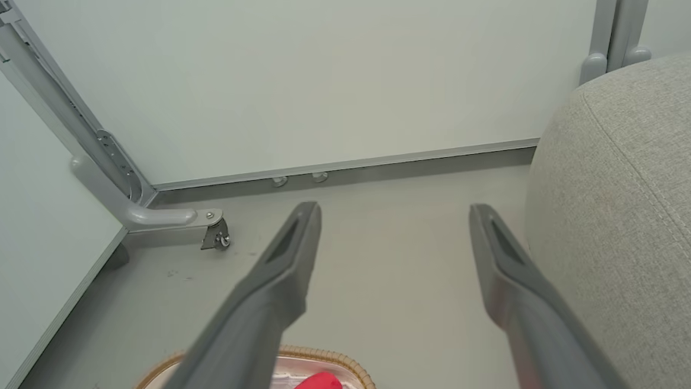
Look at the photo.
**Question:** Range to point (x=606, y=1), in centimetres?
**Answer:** 52 cm

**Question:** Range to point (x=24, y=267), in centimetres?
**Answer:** 63 cm

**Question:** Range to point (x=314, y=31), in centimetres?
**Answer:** 63 cm

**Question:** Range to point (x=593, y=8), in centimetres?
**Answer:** 53 cm

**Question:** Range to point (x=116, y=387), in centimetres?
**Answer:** 64 cm

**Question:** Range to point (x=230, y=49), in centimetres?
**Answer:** 67 cm

